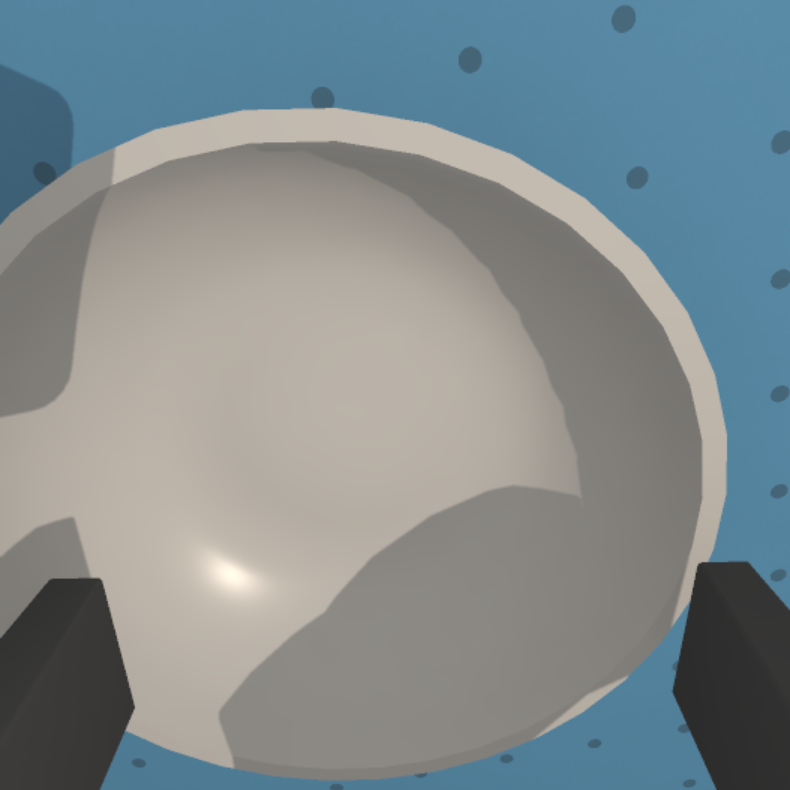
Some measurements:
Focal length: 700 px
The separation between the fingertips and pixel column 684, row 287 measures three inches.
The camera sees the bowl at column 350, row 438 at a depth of five inches.
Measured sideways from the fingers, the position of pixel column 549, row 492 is one inch to the right.
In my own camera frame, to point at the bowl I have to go up.
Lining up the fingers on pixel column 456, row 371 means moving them zero inches to the right and one inch up.
